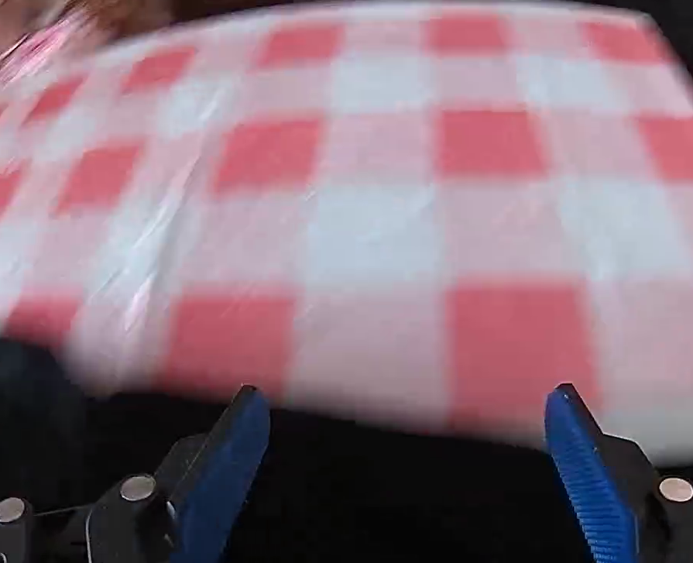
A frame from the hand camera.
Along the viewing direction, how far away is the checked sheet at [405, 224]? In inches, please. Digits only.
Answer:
8.2
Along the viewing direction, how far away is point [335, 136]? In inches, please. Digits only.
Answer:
9.7
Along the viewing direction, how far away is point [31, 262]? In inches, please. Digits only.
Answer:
9.5
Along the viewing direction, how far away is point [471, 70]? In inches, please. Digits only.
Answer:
10.4
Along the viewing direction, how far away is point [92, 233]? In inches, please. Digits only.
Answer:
9.5
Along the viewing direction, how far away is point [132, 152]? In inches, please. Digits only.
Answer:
10.8
